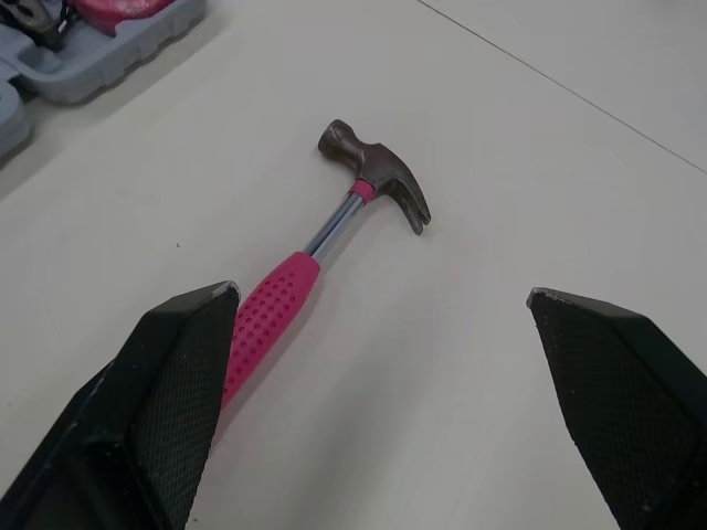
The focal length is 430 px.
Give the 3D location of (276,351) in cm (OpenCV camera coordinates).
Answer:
(-3.3, 3.6, 18.4)

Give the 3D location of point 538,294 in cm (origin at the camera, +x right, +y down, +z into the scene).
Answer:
(4.2, 0.6, 9.8)

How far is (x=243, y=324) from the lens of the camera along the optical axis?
0.575 ft

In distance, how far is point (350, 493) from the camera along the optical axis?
0.167 metres

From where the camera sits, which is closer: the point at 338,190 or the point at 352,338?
the point at 352,338

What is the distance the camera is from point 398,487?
17.0cm

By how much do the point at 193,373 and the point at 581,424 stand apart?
0.072 m

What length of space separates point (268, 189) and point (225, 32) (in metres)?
0.113

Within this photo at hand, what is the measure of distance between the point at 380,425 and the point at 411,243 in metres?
0.090

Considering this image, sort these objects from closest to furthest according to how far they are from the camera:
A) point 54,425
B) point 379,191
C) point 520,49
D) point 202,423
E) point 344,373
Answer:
point 54,425, point 202,423, point 344,373, point 379,191, point 520,49

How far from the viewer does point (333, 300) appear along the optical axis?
19.9 cm

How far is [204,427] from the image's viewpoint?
0.258 feet

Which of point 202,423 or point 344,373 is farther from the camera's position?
point 344,373

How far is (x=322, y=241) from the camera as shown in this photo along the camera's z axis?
0.669ft

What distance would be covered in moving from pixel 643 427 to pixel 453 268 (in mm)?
156

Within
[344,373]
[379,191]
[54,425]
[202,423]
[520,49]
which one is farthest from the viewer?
[520,49]

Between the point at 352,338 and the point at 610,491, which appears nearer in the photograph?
the point at 610,491

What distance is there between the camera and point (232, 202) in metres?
0.211

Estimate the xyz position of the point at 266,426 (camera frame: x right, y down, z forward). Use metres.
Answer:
(-0.035, 0.063, 0.171)

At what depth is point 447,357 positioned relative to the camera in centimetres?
19.7

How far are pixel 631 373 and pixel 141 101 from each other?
0.243 meters

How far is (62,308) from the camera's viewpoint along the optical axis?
0.572ft
